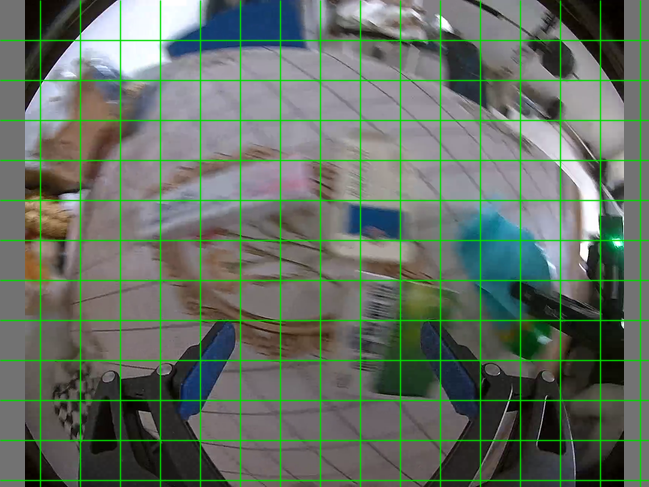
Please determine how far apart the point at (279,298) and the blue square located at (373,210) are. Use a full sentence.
Measured point to point, the point at (279,298) and the blue square located at (373,210) are 137 mm apart.
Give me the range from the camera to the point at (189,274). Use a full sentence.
Seen from the camera, the point at (189,274) lies at a depth of 246 mm.
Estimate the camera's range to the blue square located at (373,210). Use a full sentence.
Measured from the camera, the blue square located at (373,210) is 243 mm away.
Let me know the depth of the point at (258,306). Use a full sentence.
The point at (258,306) appears at a camera distance of 238 mm.
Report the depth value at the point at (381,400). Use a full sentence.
From the viewpoint of this photo, the point at (381,400) is 219 mm away.
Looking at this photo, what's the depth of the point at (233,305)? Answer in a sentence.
The distance from the camera to the point at (233,305) comes out to 239 mm.
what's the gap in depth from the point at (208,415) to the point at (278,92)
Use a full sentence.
The point at (278,92) sits deeper in the scene than the point at (208,415), by 46 mm.
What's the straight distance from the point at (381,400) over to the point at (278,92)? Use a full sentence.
distance from the point at (381,400) to the point at (278,92) is roughly 423 mm
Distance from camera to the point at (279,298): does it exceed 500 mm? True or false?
false
